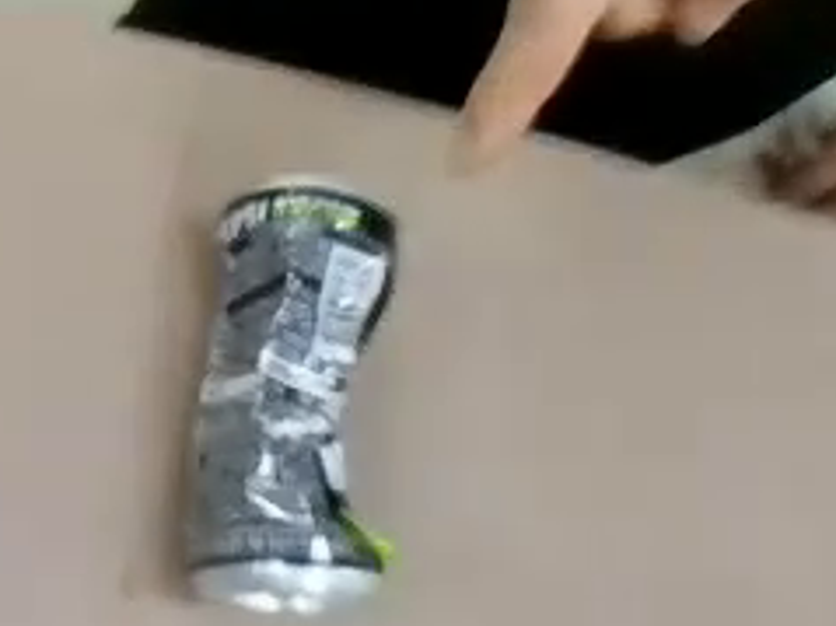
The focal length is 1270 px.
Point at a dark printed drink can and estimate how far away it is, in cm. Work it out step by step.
Pixel: (292, 400)
Endpoints: (282, 609), (296, 180)
Size in the image = sqrt((296 - 282)^2 + (609 - 180)^2) = 429 px
Actual size ≈ 11.4 cm
Depth = focal length * actual size / size in the image = 1270 * 11.4 / 429 = 33.7 cm
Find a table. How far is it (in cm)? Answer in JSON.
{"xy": [606, 512], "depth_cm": 41.4}
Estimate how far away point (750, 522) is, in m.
0.443
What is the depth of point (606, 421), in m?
0.425
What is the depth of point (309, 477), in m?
0.328
